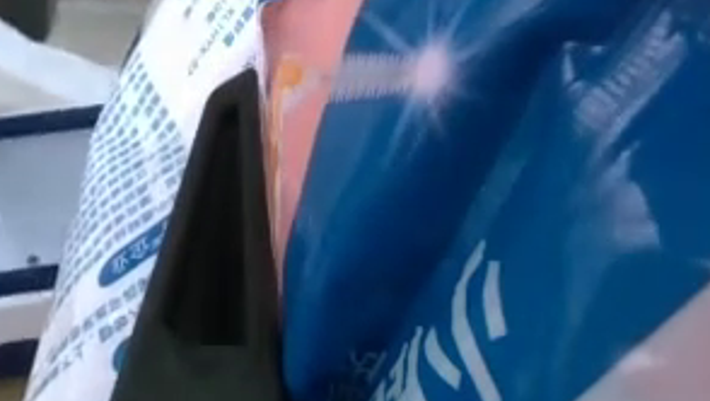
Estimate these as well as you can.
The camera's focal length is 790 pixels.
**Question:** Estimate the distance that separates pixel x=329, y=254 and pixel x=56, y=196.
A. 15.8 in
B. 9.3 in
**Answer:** B

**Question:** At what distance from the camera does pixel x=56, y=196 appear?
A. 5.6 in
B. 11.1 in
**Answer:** B

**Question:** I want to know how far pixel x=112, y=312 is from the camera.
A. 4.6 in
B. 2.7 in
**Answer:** A

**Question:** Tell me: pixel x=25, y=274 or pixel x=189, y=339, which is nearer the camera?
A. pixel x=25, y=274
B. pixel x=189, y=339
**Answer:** B

